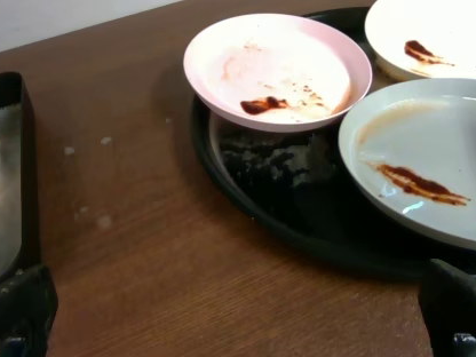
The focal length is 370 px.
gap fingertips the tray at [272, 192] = 197 mm
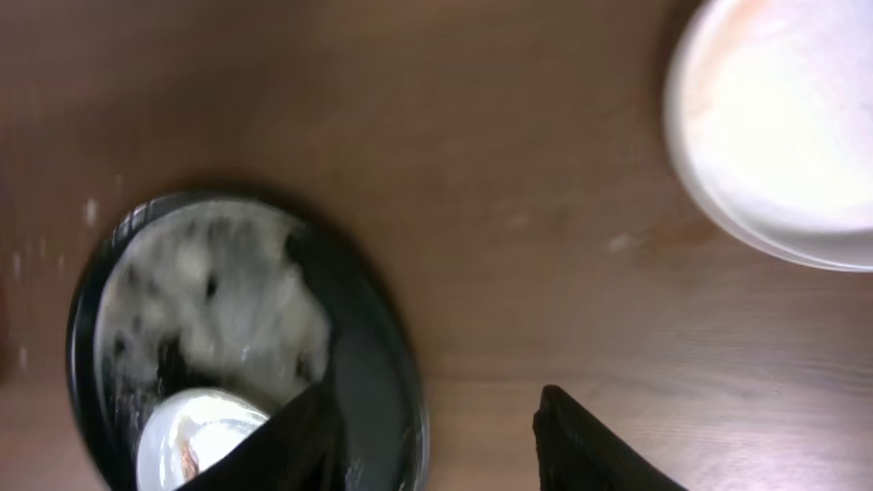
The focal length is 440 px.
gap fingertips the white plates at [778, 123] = 280 mm
